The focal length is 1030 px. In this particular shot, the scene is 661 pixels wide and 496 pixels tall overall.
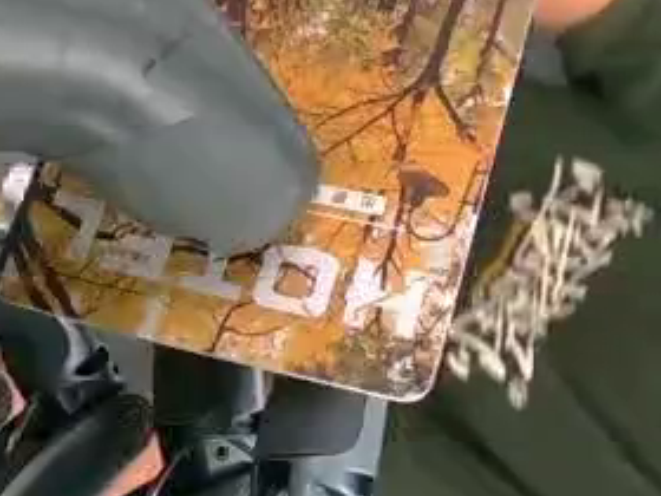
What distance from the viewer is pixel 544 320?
73.0 centimetres

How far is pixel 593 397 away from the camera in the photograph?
0.713 meters

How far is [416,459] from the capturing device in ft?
2.252

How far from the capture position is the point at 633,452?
0.701 m

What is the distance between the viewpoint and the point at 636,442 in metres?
0.702

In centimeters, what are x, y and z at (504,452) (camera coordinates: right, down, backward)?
(12.2, 14.5, -71.6)

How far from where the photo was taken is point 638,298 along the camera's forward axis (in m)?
0.714

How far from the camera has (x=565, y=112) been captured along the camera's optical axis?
75.4 cm

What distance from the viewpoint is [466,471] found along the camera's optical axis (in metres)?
0.697

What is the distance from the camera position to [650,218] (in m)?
0.727
